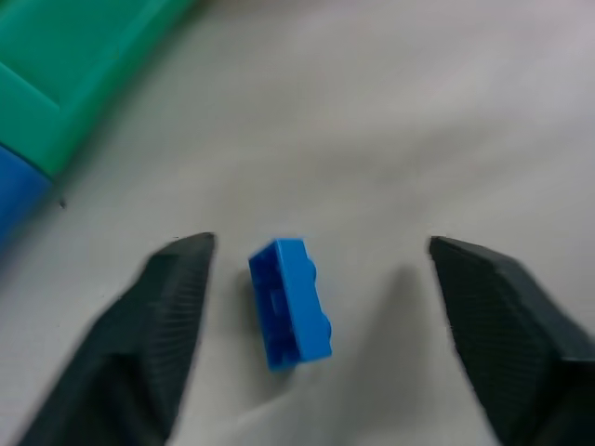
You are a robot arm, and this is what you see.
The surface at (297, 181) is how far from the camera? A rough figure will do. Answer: 5 inches
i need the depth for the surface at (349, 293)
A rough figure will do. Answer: 4 inches
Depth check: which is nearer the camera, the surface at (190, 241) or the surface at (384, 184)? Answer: the surface at (190, 241)
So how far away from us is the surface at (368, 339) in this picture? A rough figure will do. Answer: 4 inches
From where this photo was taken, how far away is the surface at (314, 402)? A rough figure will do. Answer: 4 inches
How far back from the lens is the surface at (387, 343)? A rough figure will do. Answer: 4 inches
